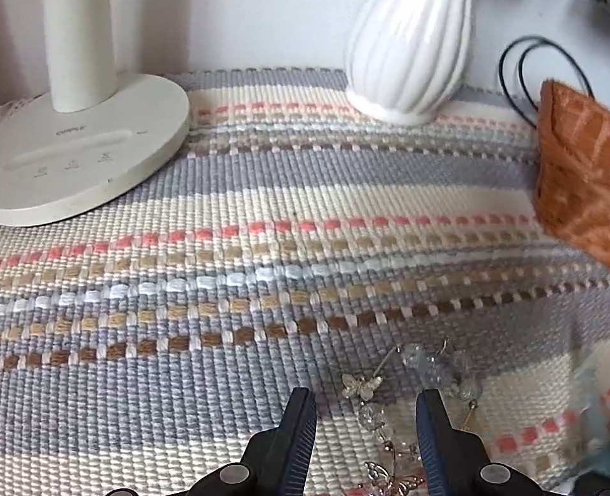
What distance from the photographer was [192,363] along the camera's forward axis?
0.138m

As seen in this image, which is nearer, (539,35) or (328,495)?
(328,495)

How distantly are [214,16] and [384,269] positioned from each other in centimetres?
26.1

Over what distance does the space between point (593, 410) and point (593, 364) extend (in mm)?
28

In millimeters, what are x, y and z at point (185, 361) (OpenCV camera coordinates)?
(-46, 41, 138)

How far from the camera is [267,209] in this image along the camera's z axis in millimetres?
198

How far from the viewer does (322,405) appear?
132mm

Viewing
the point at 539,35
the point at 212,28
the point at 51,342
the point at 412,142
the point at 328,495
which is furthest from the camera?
the point at 539,35

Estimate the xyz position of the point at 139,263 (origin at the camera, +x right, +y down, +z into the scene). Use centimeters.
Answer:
(-7.5, 0.5, 16.7)

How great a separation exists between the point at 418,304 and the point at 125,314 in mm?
127

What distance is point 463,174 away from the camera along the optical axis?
249mm

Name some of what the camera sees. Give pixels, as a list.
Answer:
- clear beaded butterfly earrings (409,422)

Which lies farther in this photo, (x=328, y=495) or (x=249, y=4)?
(x=249, y=4)

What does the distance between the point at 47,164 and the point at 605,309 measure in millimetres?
339

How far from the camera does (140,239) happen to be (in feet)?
0.577

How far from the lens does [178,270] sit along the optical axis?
0.167 meters

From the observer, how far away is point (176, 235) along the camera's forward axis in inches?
7.09

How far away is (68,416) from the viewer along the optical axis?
116mm
